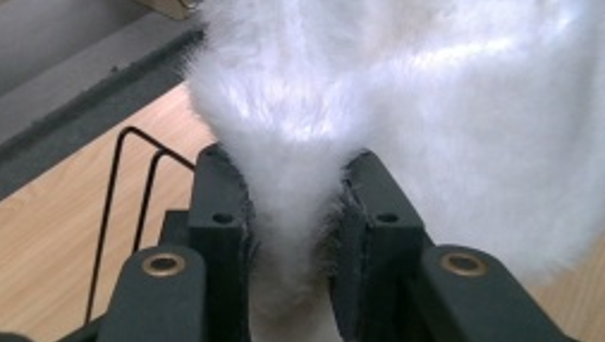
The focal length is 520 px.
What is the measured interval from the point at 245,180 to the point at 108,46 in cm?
170.3

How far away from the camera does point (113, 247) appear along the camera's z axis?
0.410 metres

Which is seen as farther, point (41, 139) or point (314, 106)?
point (41, 139)

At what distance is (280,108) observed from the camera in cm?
8.9

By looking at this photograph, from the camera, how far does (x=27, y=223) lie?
1.395 ft

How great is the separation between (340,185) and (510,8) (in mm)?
50

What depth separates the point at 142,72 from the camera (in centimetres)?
153.8

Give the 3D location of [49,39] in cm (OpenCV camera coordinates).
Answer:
(-86.2, -44.8, 165.1)

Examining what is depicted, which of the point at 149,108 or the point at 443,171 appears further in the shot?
the point at 149,108

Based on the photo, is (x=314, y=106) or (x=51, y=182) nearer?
(x=314, y=106)

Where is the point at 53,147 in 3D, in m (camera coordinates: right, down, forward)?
(-0.668, -0.064, 1.315)

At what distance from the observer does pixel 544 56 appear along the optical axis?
117 millimetres

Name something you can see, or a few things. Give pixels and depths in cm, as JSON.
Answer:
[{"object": "white beanie", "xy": [393, 34], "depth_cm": 9.9}]

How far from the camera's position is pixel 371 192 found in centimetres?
8.5

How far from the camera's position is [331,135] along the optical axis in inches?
3.61

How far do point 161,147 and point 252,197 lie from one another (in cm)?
39.0

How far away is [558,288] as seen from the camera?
396 millimetres
